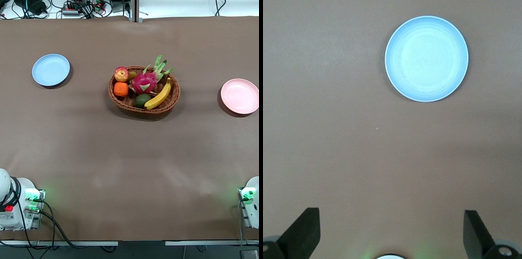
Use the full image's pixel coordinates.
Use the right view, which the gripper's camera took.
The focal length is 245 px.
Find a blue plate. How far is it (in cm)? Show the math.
Location: (426, 58)
Edge pixels: (426, 16), (426, 101)
Size in the image = 101 - 16 = 85 px
Actual size ≈ 19.8 cm
Distance = focal length · actual size / size in the image = 245 · 19.8 / 85 = 57.1 cm
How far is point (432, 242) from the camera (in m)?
0.719
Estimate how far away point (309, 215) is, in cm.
13.7
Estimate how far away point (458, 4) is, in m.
0.571
